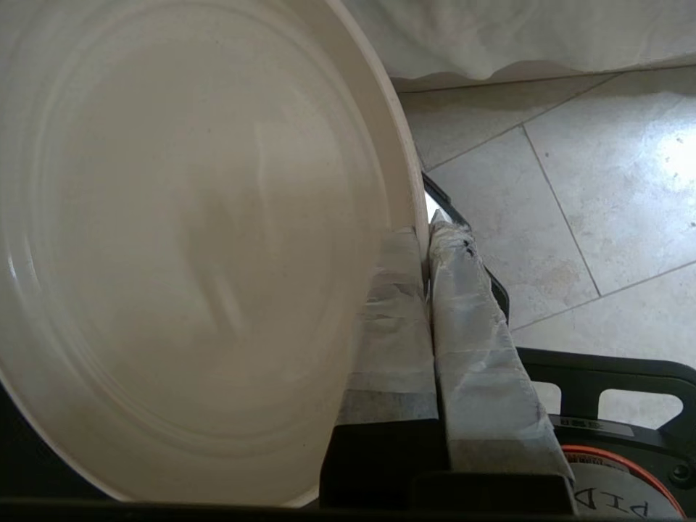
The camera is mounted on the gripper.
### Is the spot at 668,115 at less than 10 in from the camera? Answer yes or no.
no

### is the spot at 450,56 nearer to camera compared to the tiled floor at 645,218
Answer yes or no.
yes

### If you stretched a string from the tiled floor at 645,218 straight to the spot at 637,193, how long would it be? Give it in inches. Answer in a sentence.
The tiled floor at 645,218 and the spot at 637,193 sit about 1.8 in from each other.

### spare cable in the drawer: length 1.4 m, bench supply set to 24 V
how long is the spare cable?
1.4 m

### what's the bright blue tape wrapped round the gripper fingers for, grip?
The wrapping on the fingers is silvery grey, not bright blue, and the photo doesn't show what it's for.

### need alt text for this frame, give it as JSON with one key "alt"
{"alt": "Wrist camera view of a gripper with wrapped fingers at the rim of a round cream dish, above a pale tiled floor"}

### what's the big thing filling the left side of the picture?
It's a round, cream-coloured dish or plate with a raised rim.

